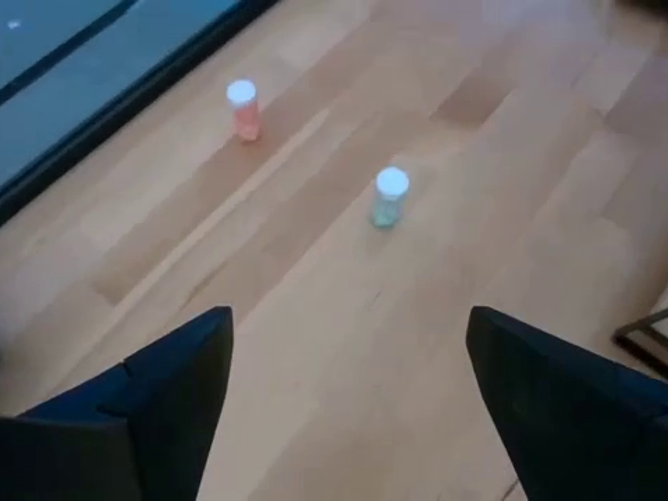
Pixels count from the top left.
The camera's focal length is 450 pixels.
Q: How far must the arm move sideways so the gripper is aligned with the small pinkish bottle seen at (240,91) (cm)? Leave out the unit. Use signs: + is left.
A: 7.2
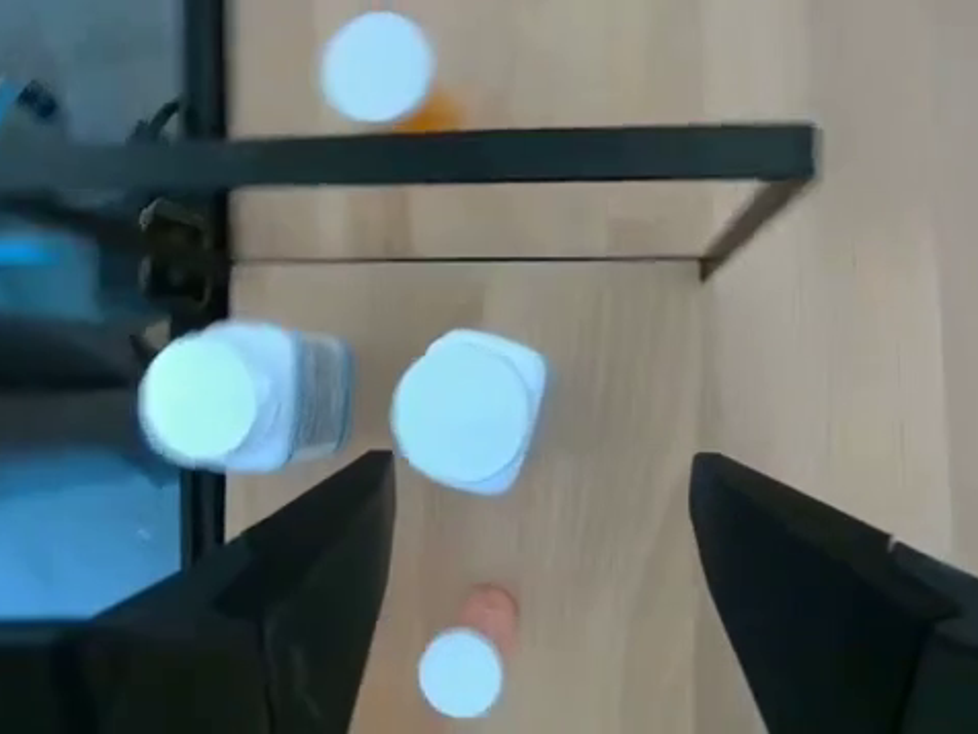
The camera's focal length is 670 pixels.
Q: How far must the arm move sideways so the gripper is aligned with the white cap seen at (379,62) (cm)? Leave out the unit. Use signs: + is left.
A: 5.6
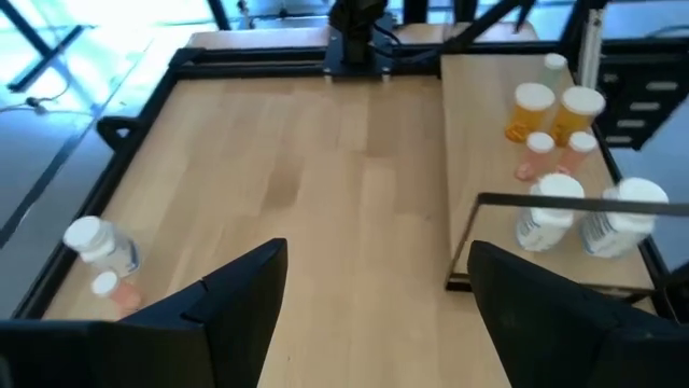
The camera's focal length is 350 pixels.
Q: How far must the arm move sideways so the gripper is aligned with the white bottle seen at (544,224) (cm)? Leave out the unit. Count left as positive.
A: -18.1
